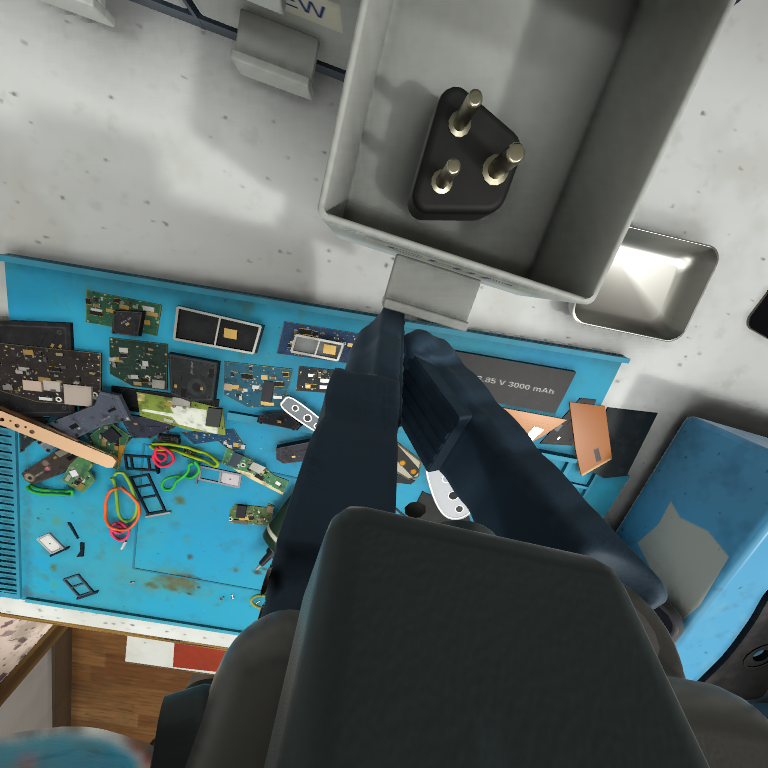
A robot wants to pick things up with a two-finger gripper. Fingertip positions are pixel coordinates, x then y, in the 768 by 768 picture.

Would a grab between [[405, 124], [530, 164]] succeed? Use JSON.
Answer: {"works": true}

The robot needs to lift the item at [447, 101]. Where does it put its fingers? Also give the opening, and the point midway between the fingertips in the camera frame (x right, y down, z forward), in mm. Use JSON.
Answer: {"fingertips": [[409, 117], [516, 202]], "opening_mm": 52, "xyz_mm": [31, -85, 127]}

